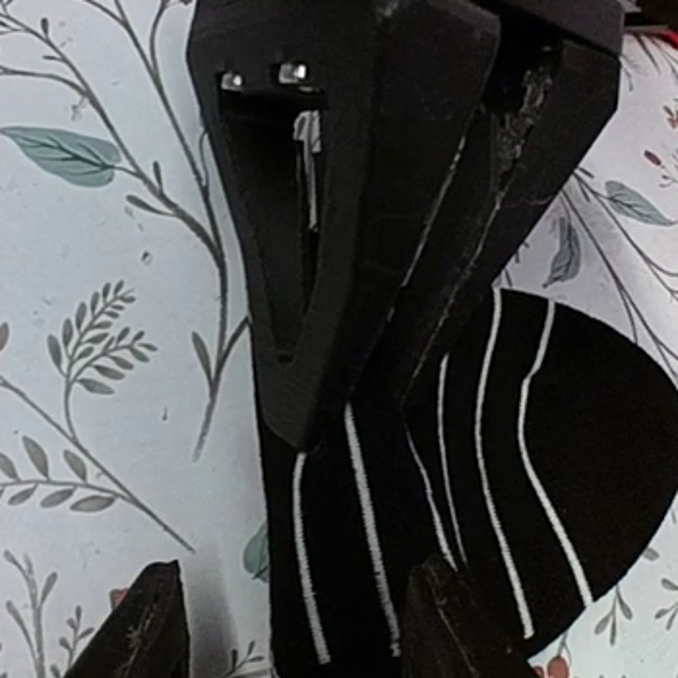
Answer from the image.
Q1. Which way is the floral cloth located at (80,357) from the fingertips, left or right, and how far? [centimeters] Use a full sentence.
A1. The side-to-side move that centers the gripper on the floral cloth located at (80,357) is 4.4 cm left.

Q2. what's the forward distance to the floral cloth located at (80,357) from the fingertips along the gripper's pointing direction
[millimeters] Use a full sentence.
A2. Counting only the direction the gripper points, the floral cloth located at (80,357) is ahead of the jaw tips by 46 mm.

